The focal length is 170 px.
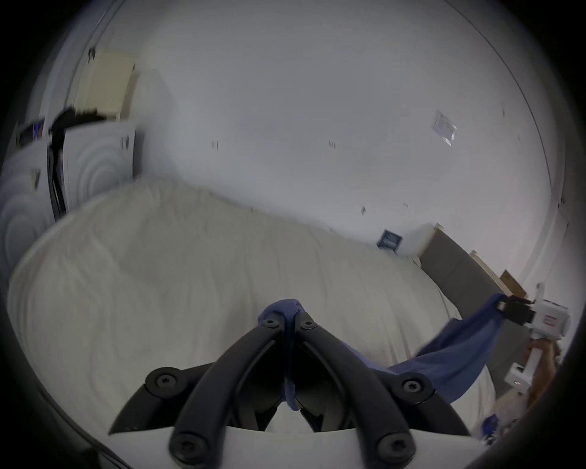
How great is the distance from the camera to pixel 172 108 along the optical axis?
0.73 metres

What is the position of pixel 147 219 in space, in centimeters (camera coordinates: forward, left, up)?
(52.1, 56.7, 6.2)

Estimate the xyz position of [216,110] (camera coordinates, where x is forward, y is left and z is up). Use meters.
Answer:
(0.772, 0.440, 0.717)

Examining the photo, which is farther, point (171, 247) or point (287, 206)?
point (287, 206)

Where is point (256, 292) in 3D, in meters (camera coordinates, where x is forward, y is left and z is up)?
(0.464, 0.102, -0.159)

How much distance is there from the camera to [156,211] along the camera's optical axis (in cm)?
58.2

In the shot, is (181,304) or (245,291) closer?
(181,304)

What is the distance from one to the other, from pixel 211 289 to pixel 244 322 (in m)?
0.12

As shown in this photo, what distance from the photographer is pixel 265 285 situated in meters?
0.50

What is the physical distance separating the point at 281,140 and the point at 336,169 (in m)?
0.35

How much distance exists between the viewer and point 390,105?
718 millimetres

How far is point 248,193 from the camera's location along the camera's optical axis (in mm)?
1002

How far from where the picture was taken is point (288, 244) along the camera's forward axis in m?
0.74

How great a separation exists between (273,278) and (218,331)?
0.24 metres

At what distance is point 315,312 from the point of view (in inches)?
18.38

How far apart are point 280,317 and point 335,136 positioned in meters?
0.98

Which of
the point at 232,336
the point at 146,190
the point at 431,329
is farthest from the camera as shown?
the point at 146,190

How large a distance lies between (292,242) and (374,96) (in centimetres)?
94.0

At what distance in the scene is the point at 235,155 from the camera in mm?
901

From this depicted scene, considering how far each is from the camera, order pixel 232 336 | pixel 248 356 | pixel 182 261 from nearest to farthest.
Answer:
pixel 248 356 < pixel 232 336 < pixel 182 261

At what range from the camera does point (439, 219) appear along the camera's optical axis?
1.03 m

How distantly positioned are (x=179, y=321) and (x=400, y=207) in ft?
4.16

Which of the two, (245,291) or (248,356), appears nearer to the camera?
(248,356)
